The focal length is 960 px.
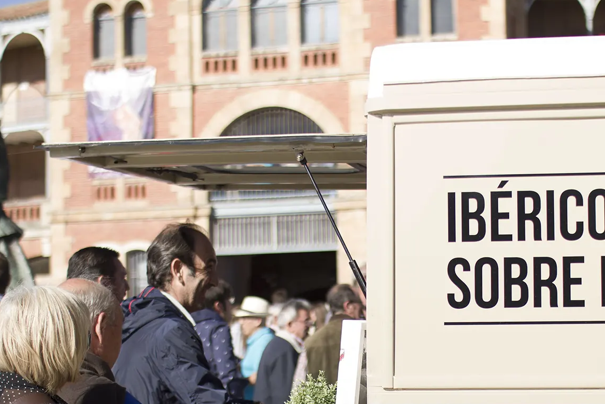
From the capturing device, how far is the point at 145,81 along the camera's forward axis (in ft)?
80.5

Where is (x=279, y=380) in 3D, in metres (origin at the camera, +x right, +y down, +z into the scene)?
(-0.17, 1.32, 7.03)

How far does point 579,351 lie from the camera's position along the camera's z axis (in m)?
2.83

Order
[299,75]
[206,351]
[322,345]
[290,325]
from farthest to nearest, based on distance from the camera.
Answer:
[299,75] → [290,325] → [322,345] → [206,351]

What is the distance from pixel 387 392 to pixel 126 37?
2322 cm

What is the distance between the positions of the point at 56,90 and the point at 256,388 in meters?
19.8

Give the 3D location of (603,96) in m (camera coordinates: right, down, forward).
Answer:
(0.93, -0.33, 2.93)

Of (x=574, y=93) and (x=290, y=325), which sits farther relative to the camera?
(x=290, y=325)

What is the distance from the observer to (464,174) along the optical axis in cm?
298

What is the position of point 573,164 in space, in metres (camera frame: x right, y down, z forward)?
(0.84, -0.12, 2.93)

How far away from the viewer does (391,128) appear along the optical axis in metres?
3.04

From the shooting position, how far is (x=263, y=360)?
23.3 ft

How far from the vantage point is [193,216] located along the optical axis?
78.9ft

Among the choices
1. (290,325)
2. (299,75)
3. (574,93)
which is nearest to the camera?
(574,93)

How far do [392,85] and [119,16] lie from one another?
22903 millimetres

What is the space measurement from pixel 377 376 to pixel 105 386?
0.81m

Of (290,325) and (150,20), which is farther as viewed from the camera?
(150,20)

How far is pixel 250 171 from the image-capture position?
4613 mm

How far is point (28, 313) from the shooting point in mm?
2521

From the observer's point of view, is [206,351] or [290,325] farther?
[290,325]

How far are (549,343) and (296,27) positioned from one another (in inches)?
849

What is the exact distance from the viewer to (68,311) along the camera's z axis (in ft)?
8.32

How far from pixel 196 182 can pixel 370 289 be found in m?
2.09
